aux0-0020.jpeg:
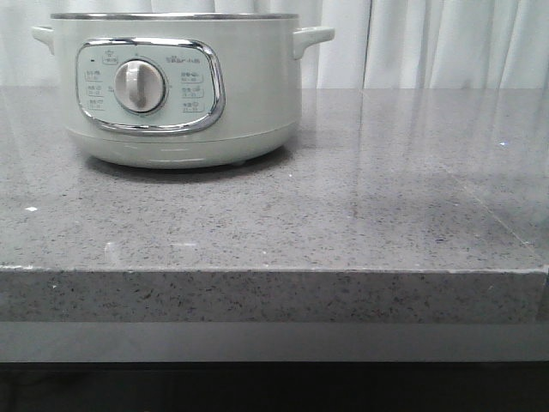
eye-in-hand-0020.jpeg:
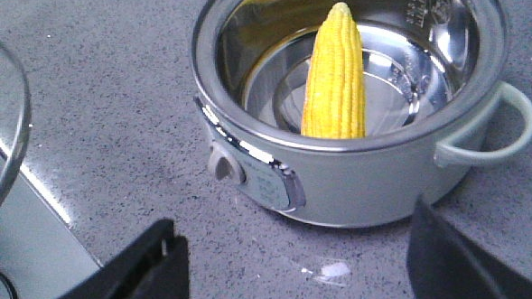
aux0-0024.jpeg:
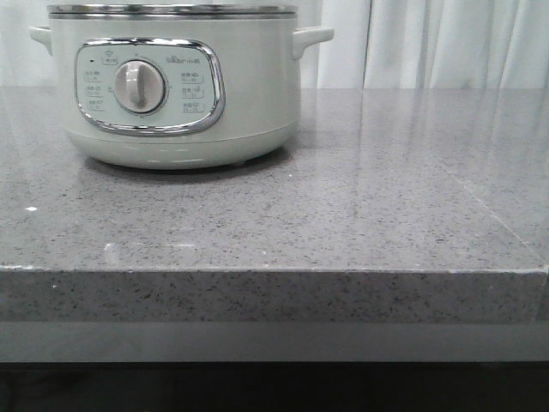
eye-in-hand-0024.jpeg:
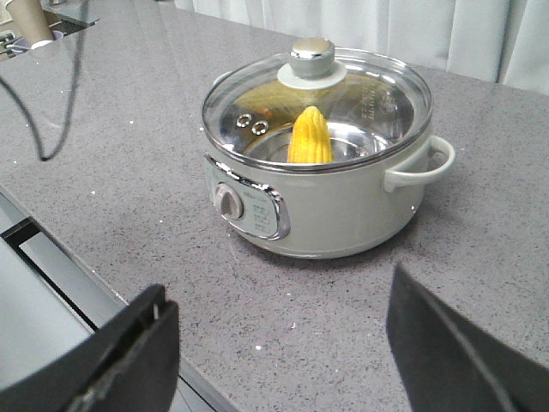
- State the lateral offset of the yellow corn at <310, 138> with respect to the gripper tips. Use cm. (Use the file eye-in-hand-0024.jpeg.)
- right: 3.7 centimeters
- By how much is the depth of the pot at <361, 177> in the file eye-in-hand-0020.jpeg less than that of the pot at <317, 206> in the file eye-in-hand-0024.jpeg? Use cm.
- 8.9 centimeters
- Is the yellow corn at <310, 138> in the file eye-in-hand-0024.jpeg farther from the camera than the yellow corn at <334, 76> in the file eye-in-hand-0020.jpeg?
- yes
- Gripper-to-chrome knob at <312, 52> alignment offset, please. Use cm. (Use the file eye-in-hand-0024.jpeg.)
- right: 3.3 centimeters / up: 5.7 centimeters
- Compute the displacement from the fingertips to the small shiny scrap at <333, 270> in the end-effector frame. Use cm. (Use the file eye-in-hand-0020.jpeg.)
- right: 3.4 centimeters / down: 16.9 centimeters / forward: 20.3 centimeters
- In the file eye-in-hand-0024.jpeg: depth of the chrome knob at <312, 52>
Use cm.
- 40.3 centimeters
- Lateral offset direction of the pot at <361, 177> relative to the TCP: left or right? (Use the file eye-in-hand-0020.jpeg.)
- right
